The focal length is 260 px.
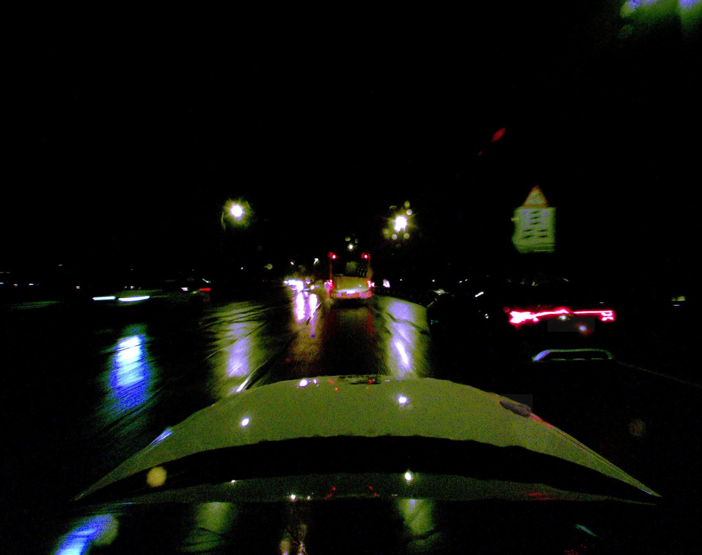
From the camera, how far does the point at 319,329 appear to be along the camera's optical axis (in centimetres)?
780

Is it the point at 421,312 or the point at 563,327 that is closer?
the point at 563,327

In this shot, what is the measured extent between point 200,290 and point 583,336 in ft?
52.2

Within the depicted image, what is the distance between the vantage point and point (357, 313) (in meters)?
15.1

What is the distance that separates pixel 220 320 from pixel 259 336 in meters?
3.77

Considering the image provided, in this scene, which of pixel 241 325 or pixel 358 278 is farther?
pixel 358 278

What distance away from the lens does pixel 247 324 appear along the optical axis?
29.3 feet

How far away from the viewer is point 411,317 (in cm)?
1034

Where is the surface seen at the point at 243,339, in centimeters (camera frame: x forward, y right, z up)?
(671, -286, -161)

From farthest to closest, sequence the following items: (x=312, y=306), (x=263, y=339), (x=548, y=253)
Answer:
(x=312, y=306) > (x=548, y=253) > (x=263, y=339)

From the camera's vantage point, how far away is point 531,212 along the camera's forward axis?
9.22 metres

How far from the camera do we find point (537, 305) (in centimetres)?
345

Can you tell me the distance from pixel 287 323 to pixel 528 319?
7325mm

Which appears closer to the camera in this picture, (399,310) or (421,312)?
(421,312)

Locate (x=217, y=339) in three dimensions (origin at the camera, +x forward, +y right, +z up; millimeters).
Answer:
(6720, -3543, -1607)

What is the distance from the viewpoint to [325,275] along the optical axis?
15.0 m

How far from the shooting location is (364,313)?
596 inches

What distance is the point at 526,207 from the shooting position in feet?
30.3

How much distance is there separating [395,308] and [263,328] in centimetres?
713

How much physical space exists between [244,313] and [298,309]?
2657mm

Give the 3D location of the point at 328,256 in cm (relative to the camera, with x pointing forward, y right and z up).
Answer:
(1509, -156, 109)

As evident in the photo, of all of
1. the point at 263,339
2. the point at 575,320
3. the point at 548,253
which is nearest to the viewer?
the point at 575,320

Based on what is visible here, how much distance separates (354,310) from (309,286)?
16094mm
